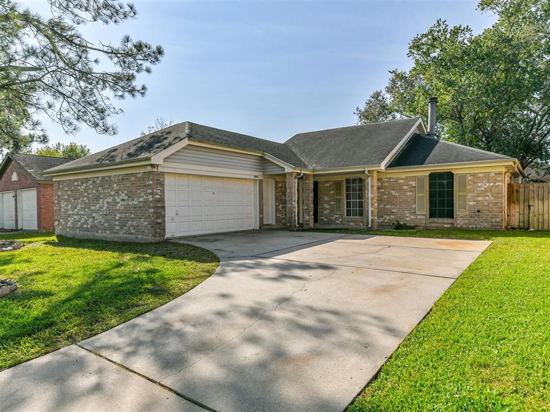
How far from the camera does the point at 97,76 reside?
8721 mm

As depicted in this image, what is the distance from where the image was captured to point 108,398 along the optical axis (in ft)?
7.86

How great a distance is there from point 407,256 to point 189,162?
7.60 m

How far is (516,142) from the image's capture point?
20.1 metres

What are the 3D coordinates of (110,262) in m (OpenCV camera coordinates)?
(-3.75, 1.29, 7.34)

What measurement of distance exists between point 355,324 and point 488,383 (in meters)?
1.38

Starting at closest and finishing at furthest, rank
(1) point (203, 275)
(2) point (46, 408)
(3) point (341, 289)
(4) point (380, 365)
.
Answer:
1. (2) point (46, 408)
2. (4) point (380, 365)
3. (3) point (341, 289)
4. (1) point (203, 275)

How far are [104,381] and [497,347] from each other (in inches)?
137

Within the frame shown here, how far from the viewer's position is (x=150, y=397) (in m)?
2.41

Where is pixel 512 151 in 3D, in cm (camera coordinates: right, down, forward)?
(1411, -326, 1984)

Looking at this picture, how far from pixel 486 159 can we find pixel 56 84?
14.4m

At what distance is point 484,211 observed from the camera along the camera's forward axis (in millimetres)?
13019

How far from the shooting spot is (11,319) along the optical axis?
3.90 metres

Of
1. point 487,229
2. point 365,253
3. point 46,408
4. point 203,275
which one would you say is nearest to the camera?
point 46,408

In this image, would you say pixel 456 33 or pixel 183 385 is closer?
pixel 183 385

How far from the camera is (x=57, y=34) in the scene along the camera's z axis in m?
7.92

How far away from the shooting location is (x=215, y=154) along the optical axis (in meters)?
12.3

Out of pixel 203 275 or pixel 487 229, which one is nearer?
pixel 203 275

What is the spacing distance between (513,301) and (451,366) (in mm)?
2252

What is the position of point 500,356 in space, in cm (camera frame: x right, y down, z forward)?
(196, 132, 291)

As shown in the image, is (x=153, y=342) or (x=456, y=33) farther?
(x=456, y=33)

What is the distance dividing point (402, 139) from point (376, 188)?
10.7ft

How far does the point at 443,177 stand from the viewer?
13.8 m
